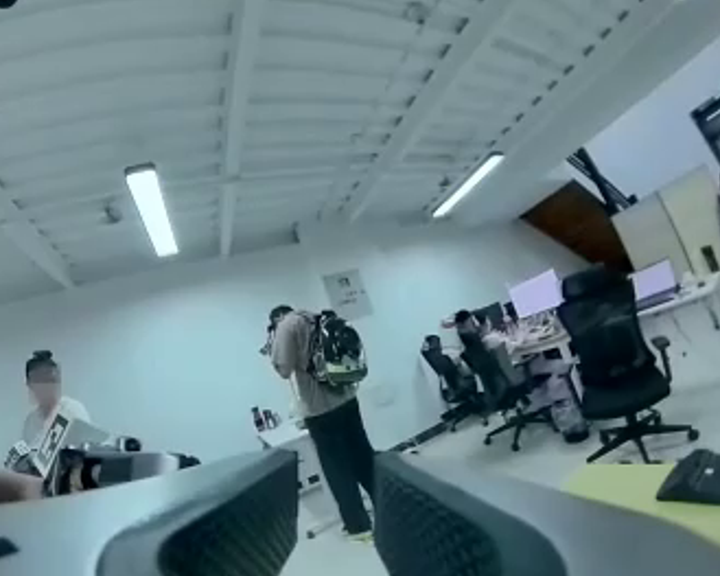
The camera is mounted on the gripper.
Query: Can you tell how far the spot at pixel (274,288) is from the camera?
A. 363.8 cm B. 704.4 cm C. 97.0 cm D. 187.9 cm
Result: A. 363.8 cm
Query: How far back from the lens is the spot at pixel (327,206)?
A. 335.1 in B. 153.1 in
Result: B. 153.1 in
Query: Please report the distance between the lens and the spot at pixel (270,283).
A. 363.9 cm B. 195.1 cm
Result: A. 363.9 cm
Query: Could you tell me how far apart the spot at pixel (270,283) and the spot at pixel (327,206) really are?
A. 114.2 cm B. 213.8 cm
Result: A. 114.2 cm
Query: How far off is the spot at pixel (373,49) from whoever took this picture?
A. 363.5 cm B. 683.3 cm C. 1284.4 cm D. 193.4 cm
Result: D. 193.4 cm
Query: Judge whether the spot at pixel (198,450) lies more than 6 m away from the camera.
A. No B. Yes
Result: A. No
